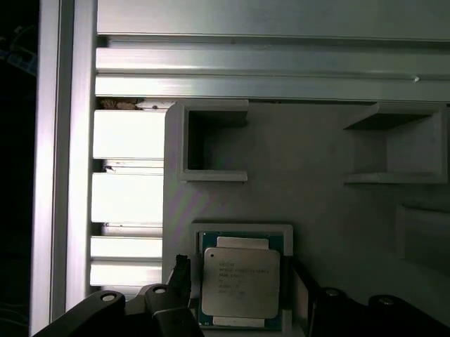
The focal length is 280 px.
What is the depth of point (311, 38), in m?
0.176
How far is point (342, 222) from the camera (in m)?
0.166
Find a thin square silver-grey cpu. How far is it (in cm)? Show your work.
Location: (241, 277)
Opposite edges: (203, 281), (279, 284)
Span in pixels = √((279 - 203)² + (284 - 281)²) = 76 px
True span ≈ 4.2 cm
Distance from the camera = focal length · true span / span in pixels = 280 · 4.2 / 76 = 15.5 cm
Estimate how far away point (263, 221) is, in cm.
16.6
